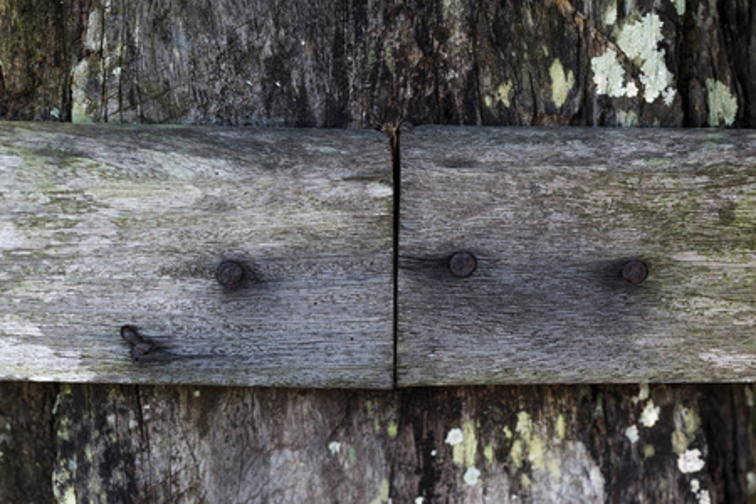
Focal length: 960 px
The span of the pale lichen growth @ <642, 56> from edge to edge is 3.8cm.
